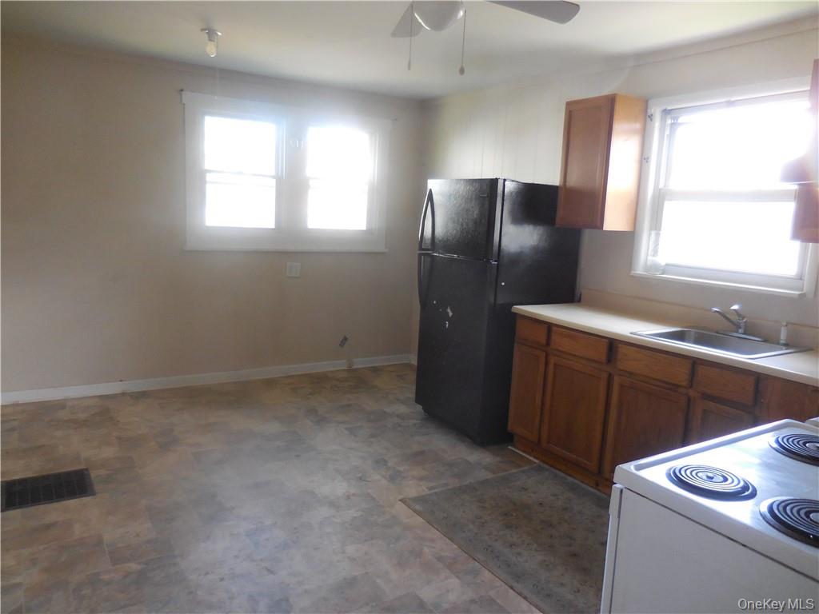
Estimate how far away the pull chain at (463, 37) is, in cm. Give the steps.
Opposite edges: (463, 9), (462, 76)
True size ≈ 25.1 cm
Size in the image = √((463 - 462)² + (76 - 9)²) = 67 px
Focal length ≈ 590 px
Distance from the camera = focal length · true size / size in the image = 590 · 25.1 / 67 = 221.0 cm
